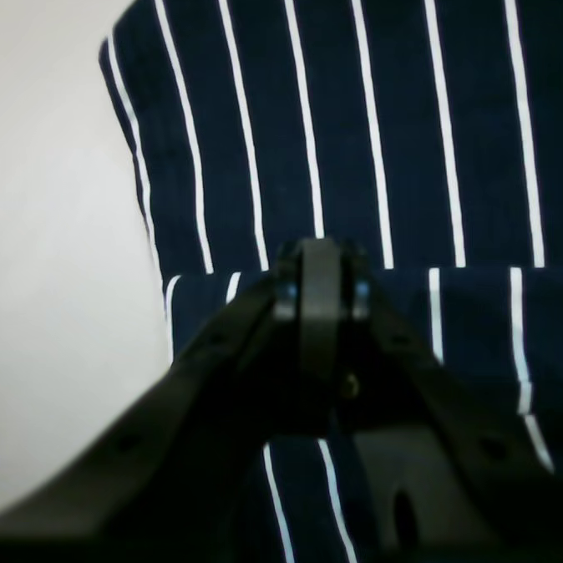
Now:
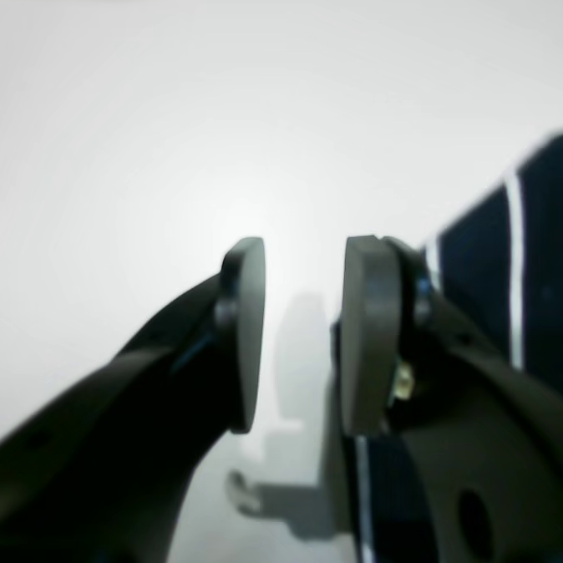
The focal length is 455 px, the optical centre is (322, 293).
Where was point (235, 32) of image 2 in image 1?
out of view
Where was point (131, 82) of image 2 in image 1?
out of view
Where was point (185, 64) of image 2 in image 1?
out of view
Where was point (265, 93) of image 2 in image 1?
out of view
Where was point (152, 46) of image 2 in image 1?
out of view
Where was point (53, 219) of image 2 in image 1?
out of view
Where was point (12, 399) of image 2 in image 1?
out of view
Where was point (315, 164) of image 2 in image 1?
out of view
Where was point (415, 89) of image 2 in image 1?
out of view
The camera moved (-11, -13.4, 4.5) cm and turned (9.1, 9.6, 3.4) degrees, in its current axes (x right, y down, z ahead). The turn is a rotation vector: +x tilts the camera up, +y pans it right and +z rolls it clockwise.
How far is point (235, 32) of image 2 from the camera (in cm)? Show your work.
Same point in image 1: out of view, so can't triangulate
Depth ≈ 17.7 cm
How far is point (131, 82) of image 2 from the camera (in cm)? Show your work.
Same point in image 1: out of view, so can't triangulate
Depth ≈ 17.7 cm
